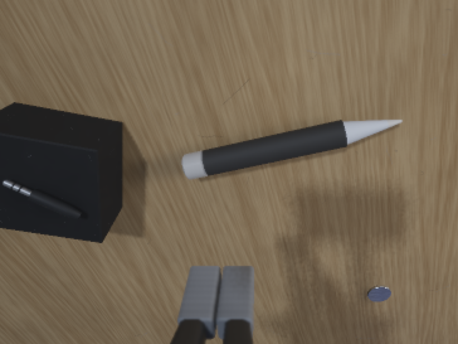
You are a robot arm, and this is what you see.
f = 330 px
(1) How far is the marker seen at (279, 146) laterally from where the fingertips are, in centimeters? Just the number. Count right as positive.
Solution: +2.2
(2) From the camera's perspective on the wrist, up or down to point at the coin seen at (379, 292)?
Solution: down
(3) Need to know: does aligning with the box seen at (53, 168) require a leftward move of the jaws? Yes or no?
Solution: yes
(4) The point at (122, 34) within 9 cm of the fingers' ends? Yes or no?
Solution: no
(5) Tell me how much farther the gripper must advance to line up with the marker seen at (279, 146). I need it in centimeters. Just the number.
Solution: 9.5
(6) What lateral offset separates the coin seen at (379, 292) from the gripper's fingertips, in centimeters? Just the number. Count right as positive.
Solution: +10.8
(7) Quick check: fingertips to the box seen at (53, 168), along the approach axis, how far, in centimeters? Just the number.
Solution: 7.2
